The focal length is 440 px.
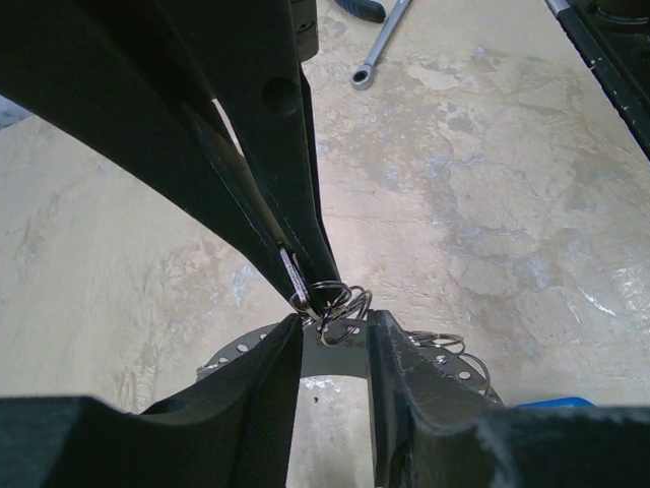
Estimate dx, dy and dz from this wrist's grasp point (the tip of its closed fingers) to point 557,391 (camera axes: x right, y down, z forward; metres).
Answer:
(0.115, 0.051, 0.066)

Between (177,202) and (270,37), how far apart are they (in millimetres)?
44

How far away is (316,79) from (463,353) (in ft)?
0.928

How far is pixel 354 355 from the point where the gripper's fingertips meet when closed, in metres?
0.021

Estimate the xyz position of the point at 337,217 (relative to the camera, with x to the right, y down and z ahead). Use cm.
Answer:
(1.0, -2.0, 32.3)

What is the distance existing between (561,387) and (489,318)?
0.169ft

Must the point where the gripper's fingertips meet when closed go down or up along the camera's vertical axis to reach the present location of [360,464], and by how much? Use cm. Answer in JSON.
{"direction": "down", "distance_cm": 9.6}

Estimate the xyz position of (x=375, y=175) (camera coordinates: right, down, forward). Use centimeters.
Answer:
(3.8, -5.1, 32.6)

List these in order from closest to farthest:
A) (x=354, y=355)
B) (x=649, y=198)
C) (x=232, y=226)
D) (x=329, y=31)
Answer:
(x=232, y=226)
(x=354, y=355)
(x=649, y=198)
(x=329, y=31)

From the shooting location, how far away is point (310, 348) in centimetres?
15.2

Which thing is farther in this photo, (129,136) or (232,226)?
(232,226)

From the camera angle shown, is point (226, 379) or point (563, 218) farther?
point (563, 218)

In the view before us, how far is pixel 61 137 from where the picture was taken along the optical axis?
0.549 m

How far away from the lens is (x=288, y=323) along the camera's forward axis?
13.1cm

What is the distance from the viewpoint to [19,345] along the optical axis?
404 mm

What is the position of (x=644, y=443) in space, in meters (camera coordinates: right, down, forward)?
(0.024, 0.015, 0.030)

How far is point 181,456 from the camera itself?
0.049 metres

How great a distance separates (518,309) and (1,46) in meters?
0.243

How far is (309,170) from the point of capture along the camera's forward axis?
0.108 meters

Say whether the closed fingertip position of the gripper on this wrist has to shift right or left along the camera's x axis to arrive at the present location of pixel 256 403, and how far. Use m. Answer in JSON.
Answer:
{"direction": "left", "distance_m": 0.017}

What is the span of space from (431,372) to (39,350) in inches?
15.91

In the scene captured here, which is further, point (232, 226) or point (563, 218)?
point (563, 218)

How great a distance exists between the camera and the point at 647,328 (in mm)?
209

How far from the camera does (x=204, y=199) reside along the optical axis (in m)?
0.104

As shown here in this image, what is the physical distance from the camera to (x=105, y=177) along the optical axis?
471mm

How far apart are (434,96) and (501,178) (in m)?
0.097

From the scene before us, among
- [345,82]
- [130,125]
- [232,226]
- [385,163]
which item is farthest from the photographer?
[345,82]
